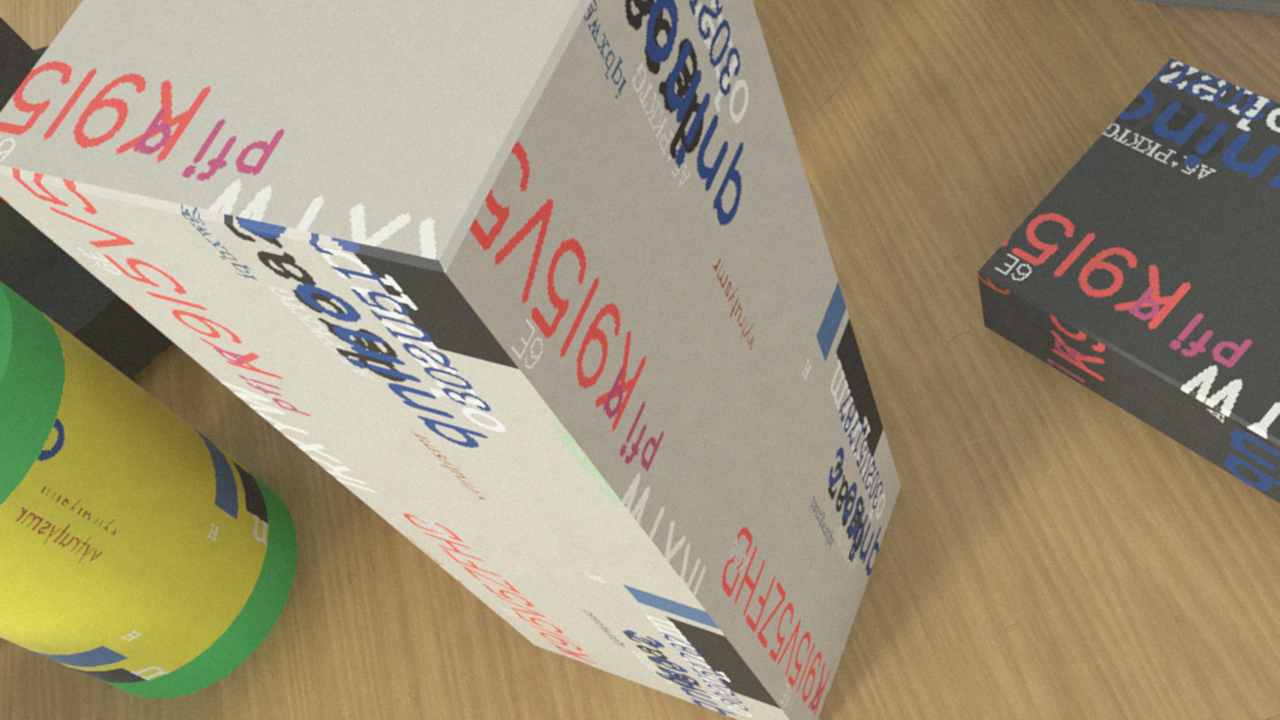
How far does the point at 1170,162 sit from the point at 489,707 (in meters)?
0.207

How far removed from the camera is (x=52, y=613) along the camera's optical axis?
28.4cm

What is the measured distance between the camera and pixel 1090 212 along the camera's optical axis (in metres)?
0.295

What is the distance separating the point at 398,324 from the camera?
14.1 cm

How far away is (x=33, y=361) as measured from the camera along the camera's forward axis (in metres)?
0.261

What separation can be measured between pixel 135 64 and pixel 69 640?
190mm

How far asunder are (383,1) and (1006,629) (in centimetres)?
20.2

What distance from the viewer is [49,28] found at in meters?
0.508

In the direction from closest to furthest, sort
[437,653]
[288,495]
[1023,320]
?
1. [1023,320]
2. [437,653]
3. [288,495]

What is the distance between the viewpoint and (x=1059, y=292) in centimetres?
28.7

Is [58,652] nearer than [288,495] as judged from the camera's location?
Yes

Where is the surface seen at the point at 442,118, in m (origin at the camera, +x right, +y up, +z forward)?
(-0.021, 0.025, 0.132)

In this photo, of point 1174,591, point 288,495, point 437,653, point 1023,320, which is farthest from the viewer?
point 288,495

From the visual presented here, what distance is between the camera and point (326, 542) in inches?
13.60

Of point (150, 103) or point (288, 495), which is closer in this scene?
point (150, 103)

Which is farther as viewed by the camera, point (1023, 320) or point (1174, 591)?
point (1023, 320)

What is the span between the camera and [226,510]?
31.7 centimetres

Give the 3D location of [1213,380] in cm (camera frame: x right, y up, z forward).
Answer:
(12.1, -0.4, 26.7)

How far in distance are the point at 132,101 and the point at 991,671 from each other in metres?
0.211

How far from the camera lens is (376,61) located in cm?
14.0

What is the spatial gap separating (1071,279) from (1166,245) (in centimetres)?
2.2

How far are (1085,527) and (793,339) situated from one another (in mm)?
112

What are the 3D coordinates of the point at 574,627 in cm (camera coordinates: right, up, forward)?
(-1.4, -5.6, 26.7)
